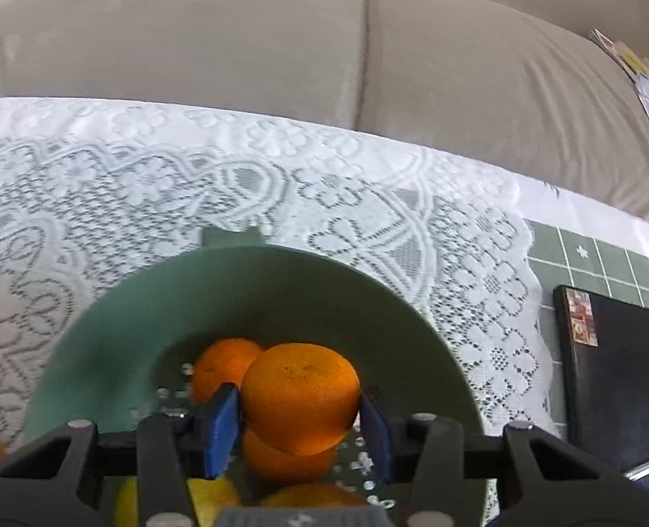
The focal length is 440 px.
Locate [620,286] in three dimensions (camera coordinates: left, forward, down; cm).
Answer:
(-28.7, 36.1, 1.7)

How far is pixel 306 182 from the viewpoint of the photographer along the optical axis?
367 mm

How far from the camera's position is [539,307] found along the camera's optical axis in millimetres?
326

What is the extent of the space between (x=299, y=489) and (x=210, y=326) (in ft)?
0.33

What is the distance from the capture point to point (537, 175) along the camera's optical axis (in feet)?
1.53

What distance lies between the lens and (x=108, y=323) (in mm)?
191

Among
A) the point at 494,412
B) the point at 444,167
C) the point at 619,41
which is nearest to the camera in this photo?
the point at 494,412

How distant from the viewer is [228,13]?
56.7cm

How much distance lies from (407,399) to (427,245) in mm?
157

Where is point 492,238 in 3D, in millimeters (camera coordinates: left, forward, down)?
(-144, 363, -23)

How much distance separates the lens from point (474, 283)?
0.33 metres

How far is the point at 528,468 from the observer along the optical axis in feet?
0.23

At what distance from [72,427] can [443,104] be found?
0.51 m

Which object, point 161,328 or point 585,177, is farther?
point 585,177

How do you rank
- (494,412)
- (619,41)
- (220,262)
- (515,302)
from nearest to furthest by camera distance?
1. (220,262)
2. (494,412)
3. (515,302)
4. (619,41)

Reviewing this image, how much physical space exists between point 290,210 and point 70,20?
526 mm

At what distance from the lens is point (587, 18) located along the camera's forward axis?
839mm

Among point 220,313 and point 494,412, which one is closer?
point 220,313

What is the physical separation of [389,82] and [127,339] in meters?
0.44

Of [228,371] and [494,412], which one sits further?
[494,412]

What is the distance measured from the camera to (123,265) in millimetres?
293

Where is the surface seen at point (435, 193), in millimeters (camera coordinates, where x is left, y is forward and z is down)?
(-98, 384, -63)

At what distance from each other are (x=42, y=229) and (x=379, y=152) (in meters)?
0.30
